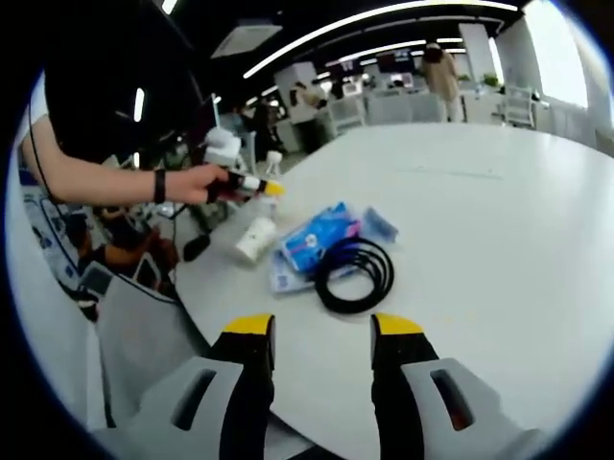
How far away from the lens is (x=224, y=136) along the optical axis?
33.5 cm

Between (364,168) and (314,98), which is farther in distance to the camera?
(314,98)

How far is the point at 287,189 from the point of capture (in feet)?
2.116

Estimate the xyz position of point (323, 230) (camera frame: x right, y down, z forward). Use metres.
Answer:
(0.013, 0.009, 0.347)

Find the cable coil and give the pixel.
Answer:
(354,271)

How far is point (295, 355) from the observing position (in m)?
0.210

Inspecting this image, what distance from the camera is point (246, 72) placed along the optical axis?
349.6cm

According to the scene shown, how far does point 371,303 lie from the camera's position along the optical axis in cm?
22.7

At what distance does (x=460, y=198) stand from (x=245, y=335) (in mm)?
417

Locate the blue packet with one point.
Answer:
(317,237)

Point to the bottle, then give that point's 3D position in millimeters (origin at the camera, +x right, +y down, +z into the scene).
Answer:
[257,235], at (-107, 18, 362)

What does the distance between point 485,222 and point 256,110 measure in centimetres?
451.3

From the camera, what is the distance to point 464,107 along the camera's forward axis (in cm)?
194.3

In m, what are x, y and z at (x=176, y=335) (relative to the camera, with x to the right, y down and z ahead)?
(-0.260, 0.206, 0.270)

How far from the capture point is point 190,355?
24.4 centimetres

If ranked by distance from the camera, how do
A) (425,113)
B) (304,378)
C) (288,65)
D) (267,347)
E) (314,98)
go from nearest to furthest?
1. (267,347)
2. (304,378)
3. (425,113)
4. (314,98)
5. (288,65)

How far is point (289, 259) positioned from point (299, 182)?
0.393m

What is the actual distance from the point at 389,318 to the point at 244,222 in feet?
1.702

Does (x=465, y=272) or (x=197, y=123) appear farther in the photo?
(x=197, y=123)

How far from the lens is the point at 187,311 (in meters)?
0.329
